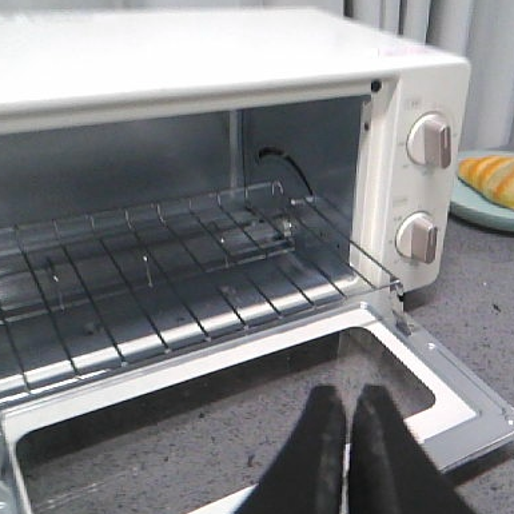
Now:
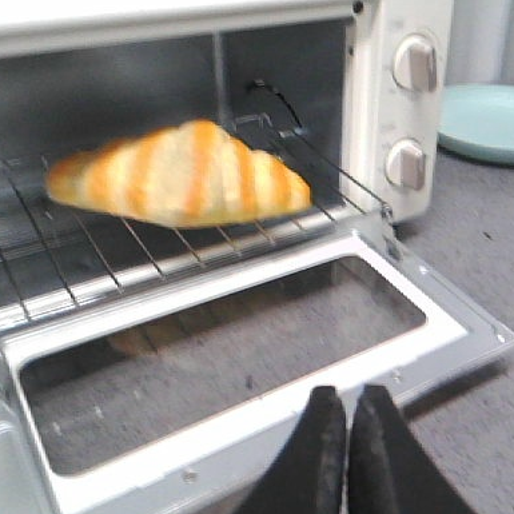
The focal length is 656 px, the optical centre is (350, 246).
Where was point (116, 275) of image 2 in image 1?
[119, 345]
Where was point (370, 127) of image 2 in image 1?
[380, 200]
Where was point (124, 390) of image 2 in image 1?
[122, 465]
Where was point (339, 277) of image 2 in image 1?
[346, 349]
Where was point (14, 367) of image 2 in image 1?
[10, 441]
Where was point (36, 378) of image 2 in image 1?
[33, 449]
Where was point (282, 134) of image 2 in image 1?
[293, 201]
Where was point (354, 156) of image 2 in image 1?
[365, 228]
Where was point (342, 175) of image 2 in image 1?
[352, 246]
